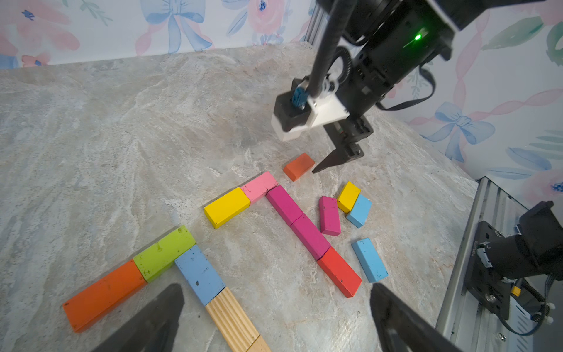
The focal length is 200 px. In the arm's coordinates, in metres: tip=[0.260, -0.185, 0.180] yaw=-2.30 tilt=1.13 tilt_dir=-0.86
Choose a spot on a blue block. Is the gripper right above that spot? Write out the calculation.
Blue block: at (206, 282)
Where the gripper would land: (240, 317)
Offset right in the picture ≈ -0.042 m
Offset up in the picture ≈ 0.031 m
Picture right, in the arm's axes = (cos(yaw), sin(yaw)) = (cos(-2.30), sin(-2.30)) = (-0.666, -0.746)
Picture up, in the arm's axes = (-sin(yaw), cos(yaw)) = (0.746, -0.666)
Move = offset right × picture right + offset up × picture up = -0.042 × (-0.666, -0.746) + 0.031 × (0.746, -0.666) = (0.051, 0.011) m
New position = tip + move = (0.260, -0.185) + (0.051, 0.011) = (0.311, -0.174) m
Length of the move = √(0.051² + 0.011²) = 0.052 m
Lined up (within 0.02 m)? 0.052 ≥ 0.02, so no
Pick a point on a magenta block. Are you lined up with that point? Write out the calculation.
Magenta block: at (327, 203)
Where the gripper would land: (240, 317)
Offset right in the picture ≈ 0.132 m
Offset up in the picture ≈ 0.155 m
Picture right, in the arm's axes = (cos(yaw), sin(yaw)) = (cos(-2.30), sin(-2.30)) = (-0.666, -0.746)
Picture up, in the arm's axes = (-sin(yaw), cos(yaw)) = (0.746, -0.666)
Move = offset right × picture right + offset up × picture up = 0.132 × (-0.666, -0.746) + 0.155 × (0.746, -0.666) = (0.028, -0.202) m
New position = tip + move = (0.260, -0.185) + (0.028, -0.202) = (0.288, -0.387) m
Length of the move = √(0.028² + (-0.202)²) = 0.204 m
Lined up (within 0.02 m)? 0.204 ≥ 0.02, so no
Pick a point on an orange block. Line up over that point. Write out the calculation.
Orange block: at (94, 302)
Where the gripper would land: (240, 317)
Offset right in the picture ≈ -0.143 m
Offset up in the picture ≈ 0.009 m
Picture right, in the arm's axes = (cos(yaw), sin(yaw)) = (cos(-2.30), sin(-2.30)) = (-0.666, -0.746)
Picture up, in the arm's axes = (-sin(yaw), cos(yaw)) = (0.746, -0.666)
Move = offset right × picture right + offset up × picture up = -0.143 × (-0.666, -0.746) + 0.009 × (0.746, -0.666) = (0.102, 0.101) m
New position = tip + move = (0.260, -0.185) + (0.102, 0.101) = (0.362, -0.084) m
Length of the move = √(0.102² + 0.101²) = 0.144 m
Lined up before moving (within 0.02 m)? 0.144 ≥ 0.02, so no
